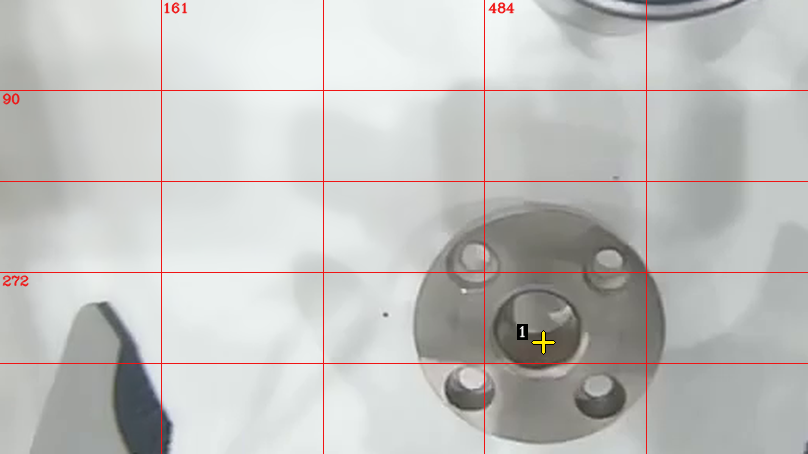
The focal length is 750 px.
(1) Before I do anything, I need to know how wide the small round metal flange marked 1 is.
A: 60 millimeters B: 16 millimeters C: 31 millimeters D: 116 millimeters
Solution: A
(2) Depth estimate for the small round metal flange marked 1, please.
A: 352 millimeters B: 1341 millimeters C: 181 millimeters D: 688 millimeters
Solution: C
